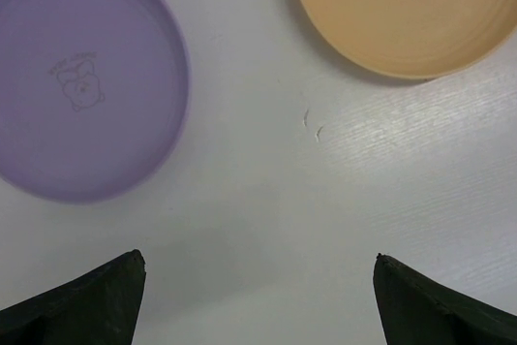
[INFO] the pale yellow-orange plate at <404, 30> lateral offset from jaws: 112 mm to the right.
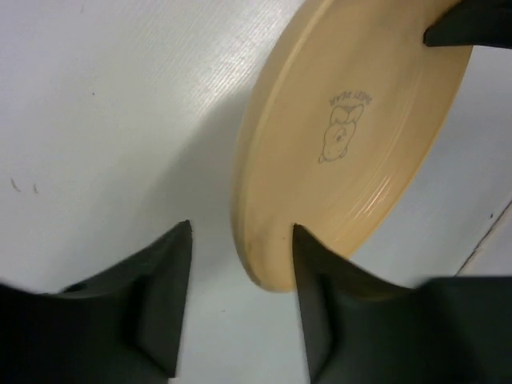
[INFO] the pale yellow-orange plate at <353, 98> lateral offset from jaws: 62 mm to the right.
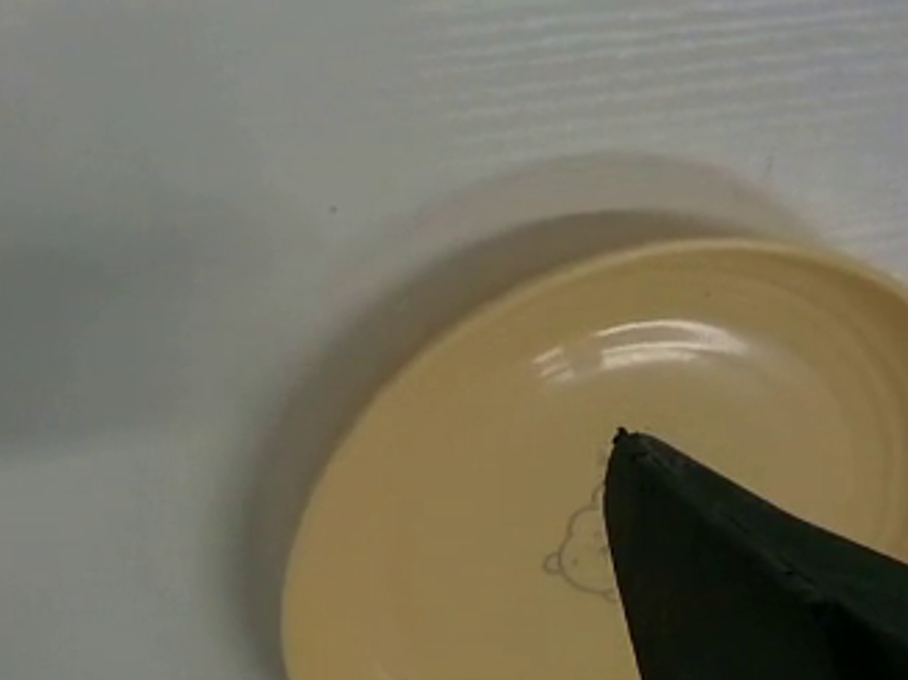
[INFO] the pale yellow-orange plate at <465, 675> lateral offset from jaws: 45 mm to the right.
